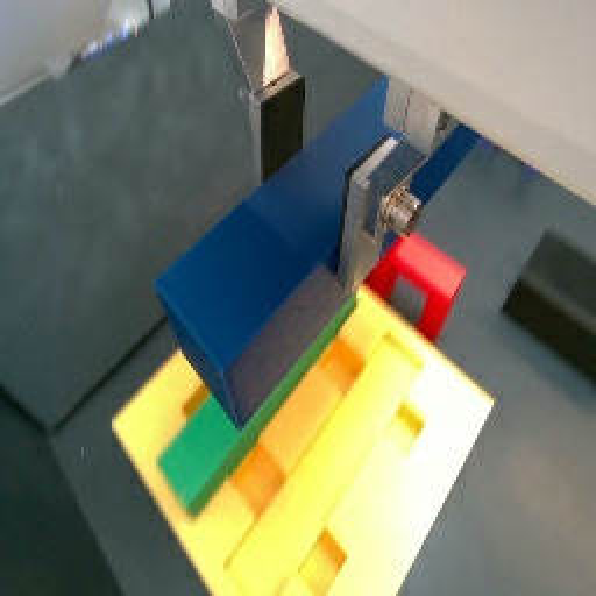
Prompt: Camera-wise, the spot at pixel (427, 233) or the spot at pixel (33, 471), which is closer?
Response: the spot at pixel (33, 471)

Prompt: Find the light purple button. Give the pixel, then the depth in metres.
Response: I don't see any light purple button in this image.

Prompt: At which pixel can you see a yellow board, and how far away, in metres?
Response: (431, 431), 0.296 m

